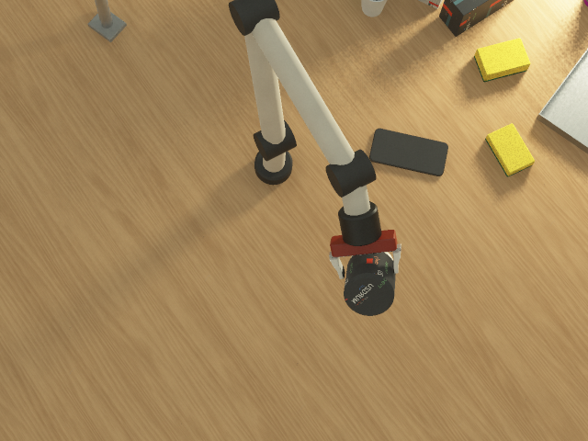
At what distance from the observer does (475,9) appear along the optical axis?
2404 mm

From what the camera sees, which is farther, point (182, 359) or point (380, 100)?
point (380, 100)

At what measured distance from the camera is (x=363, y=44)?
2471mm

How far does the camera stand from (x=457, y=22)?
7.978 feet

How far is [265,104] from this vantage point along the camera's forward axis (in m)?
2.078

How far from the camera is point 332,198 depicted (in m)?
2.358

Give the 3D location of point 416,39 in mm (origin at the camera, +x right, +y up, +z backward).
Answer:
(271, 401, -2480)

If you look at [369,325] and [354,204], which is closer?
[354,204]

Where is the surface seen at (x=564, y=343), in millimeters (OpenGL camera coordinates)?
(550, -250, -2282)

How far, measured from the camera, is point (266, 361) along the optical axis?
224.8 cm

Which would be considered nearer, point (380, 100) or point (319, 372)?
point (319, 372)

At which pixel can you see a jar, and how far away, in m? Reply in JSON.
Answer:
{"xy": [369, 283], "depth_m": 1.961}

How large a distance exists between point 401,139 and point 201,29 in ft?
1.646

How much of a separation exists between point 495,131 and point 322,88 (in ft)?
1.254

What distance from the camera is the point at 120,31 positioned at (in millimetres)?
2455

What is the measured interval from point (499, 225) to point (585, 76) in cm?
40.3

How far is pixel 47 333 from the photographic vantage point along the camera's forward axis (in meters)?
2.249

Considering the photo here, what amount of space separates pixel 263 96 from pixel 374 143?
16.02 inches
